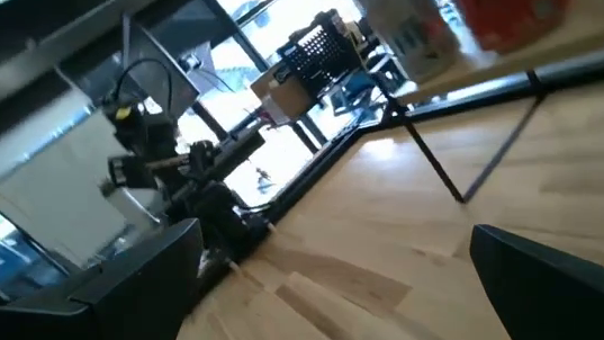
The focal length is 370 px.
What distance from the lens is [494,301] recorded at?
0.313 ft

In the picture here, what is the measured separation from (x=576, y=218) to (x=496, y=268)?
0.873 ft

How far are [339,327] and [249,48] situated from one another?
148.78 inches

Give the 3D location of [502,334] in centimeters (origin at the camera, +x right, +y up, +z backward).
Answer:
(14.5, -12.0, -25.8)

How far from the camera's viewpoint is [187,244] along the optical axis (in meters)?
0.093

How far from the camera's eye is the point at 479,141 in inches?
19.37

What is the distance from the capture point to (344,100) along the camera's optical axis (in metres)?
3.684

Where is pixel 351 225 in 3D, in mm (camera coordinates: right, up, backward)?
(74, -84, -544)

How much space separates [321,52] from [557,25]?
243.3 cm

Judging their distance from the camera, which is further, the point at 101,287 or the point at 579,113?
the point at 579,113

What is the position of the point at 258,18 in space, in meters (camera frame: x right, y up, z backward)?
(-0.459, 1.587, -3.858)

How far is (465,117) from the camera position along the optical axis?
0.578 m

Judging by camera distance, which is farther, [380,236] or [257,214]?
[257,214]

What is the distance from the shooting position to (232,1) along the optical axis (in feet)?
12.295

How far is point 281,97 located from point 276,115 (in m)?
0.191

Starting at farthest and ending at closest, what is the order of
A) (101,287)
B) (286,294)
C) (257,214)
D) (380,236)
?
(257,214)
(286,294)
(380,236)
(101,287)

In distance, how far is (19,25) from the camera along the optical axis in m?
3.077

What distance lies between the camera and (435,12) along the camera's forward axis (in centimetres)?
32.8

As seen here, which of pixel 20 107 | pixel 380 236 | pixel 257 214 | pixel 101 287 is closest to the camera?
pixel 101 287

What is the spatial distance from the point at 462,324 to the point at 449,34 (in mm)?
253

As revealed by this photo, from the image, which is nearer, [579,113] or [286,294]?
[579,113]

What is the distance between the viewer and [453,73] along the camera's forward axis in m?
0.311

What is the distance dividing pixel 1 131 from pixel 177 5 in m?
1.882
